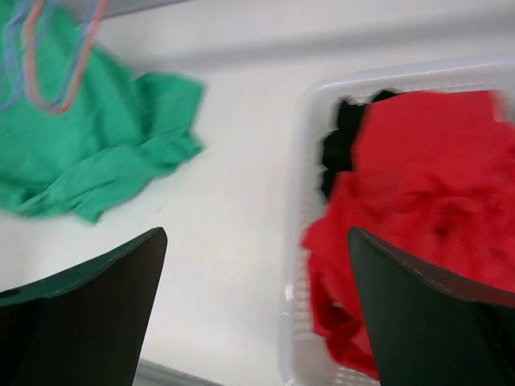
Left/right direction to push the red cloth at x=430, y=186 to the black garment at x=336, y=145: left.
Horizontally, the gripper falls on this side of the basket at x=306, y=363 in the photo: left
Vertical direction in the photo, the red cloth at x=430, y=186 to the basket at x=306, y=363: down.
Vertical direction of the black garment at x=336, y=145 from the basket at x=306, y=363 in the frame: up
